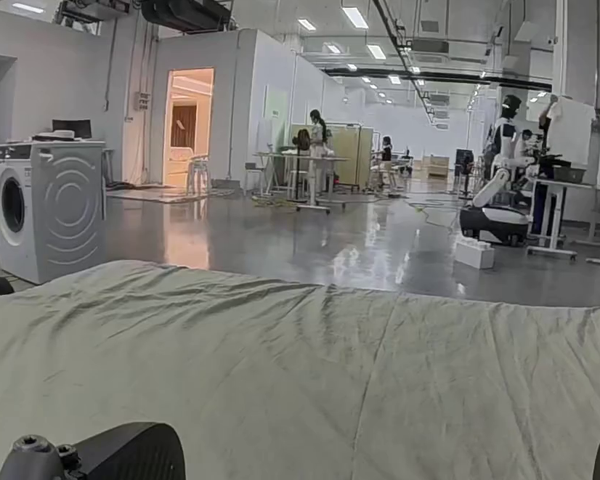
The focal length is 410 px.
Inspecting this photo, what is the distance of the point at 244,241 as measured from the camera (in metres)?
4.01

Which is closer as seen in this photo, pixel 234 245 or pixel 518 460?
pixel 518 460

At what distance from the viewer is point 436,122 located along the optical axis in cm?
696.3

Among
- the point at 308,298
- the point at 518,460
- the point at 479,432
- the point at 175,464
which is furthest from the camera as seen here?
the point at 308,298

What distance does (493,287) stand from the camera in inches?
101.01

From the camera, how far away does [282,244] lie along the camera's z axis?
12.788ft

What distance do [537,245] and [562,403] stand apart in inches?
153.57

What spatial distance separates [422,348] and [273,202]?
553.3 cm

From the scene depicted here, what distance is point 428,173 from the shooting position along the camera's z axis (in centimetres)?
690.1

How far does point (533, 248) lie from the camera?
3.48 meters

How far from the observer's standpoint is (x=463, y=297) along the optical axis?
237.9 centimetres

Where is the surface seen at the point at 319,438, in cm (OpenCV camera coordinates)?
(1.5, 24.1, 46.8)

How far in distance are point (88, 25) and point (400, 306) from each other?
28.115ft

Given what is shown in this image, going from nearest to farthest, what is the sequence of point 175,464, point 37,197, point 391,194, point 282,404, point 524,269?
point 175,464
point 282,404
point 37,197
point 524,269
point 391,194

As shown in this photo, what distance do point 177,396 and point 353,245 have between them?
3378mm

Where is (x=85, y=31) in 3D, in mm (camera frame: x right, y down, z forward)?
(-4252, -3802, 6669)

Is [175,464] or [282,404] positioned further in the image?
[282,404]

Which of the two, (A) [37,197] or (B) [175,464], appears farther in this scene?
(A) [37,197]

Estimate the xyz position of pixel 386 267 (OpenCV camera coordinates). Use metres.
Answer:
(0.671, 0.217, 3.167)

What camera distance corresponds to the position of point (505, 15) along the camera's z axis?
6.21 metres

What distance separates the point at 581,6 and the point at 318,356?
6.51 m

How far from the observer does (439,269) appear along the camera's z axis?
119.77 inches

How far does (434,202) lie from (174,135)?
495.6 centimetres
